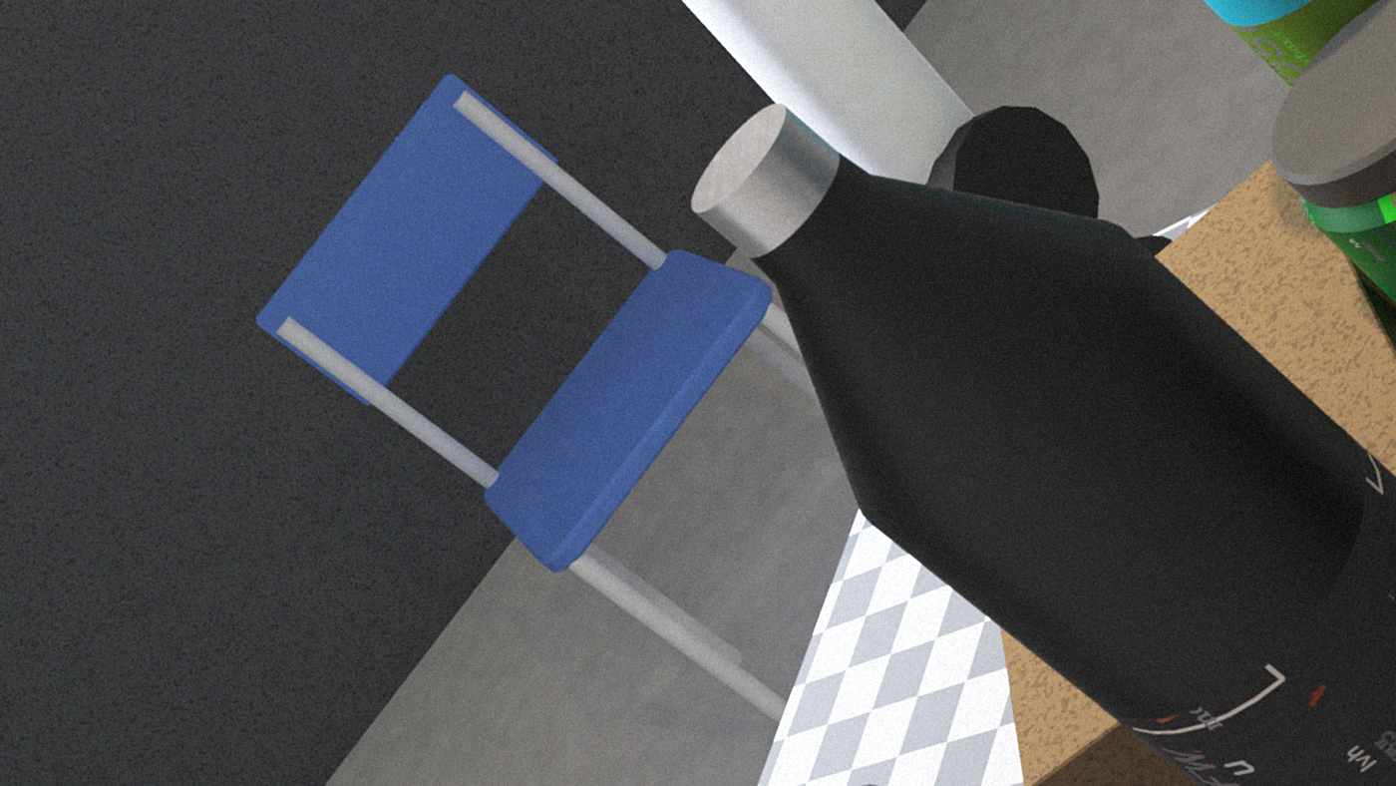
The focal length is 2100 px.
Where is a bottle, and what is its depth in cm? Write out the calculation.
Location: (1087, 459)
Endpoints: (957, 593), (1195, 294)
Size in the image = √((1195 - 957)² + (593 - 294)²) = 382 px
True size ≈ 8.5 cm
Depth = focal length · true size / size in the image = 2100 · 8.5 / 382 = 46.7 cm
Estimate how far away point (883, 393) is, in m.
0.449
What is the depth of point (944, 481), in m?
0.448
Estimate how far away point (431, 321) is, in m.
2.827
